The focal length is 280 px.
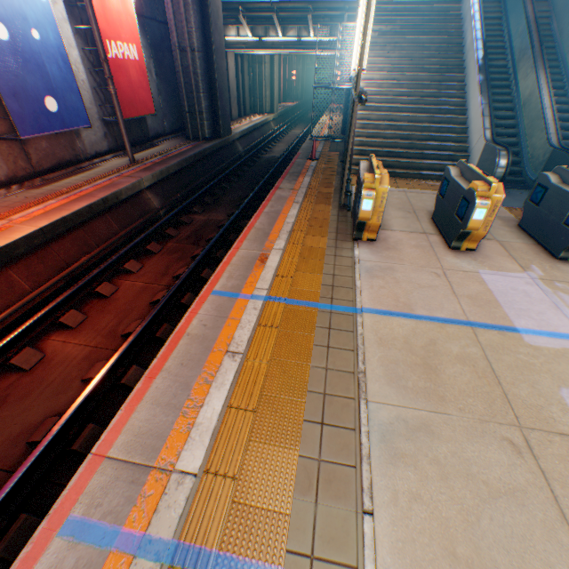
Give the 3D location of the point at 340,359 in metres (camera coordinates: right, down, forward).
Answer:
(0.71, 0.94, 3.56)

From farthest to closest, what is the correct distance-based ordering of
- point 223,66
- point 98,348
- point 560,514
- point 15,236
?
1. point 223,66
2. point 15,236
3. point 98,348
4. point 560,514

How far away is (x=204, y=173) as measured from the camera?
13.5m

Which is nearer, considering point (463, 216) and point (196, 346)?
point (196, 346)

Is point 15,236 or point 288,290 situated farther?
point 15,236

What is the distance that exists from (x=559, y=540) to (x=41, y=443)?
5.27 metres

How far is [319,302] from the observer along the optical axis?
14.6 feet

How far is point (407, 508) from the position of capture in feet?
7.58

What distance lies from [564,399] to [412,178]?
860 cm

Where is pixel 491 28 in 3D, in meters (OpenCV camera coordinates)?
(9.18, -11.40, 12.64)

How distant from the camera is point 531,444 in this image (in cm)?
274

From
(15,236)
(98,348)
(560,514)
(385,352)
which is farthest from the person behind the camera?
(15,236)

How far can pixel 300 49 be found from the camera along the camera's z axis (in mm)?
18094

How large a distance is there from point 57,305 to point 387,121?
12010mm

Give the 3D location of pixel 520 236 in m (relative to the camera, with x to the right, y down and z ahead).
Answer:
(5.35, -1.08, 6.45)

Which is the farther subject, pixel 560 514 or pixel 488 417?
pixel 488 417

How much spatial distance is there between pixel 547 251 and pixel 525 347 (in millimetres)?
3437

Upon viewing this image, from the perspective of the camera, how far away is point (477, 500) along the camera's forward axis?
2363 millimetres

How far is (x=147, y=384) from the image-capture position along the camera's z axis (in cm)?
323

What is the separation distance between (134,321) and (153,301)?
597mm

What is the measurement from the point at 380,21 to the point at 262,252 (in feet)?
45.5

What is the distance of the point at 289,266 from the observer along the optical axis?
5281 mm

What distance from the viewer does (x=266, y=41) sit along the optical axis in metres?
17.1
